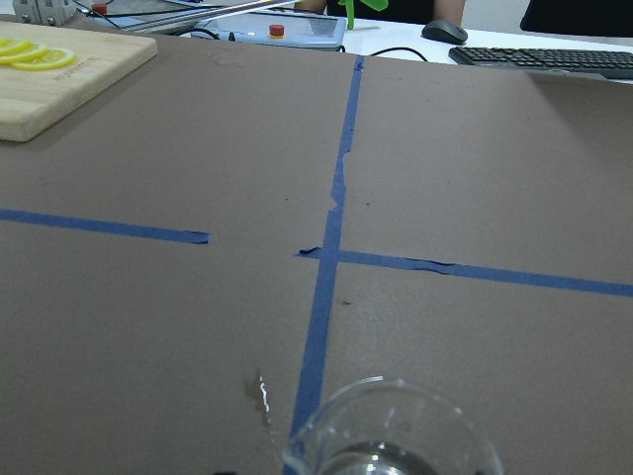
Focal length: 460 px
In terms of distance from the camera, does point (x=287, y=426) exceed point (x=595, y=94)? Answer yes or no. no
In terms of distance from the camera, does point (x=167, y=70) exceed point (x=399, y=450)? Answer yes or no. yes
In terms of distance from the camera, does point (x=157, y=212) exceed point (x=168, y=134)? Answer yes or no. no
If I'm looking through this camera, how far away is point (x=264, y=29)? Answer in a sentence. That's 36.1 inches.
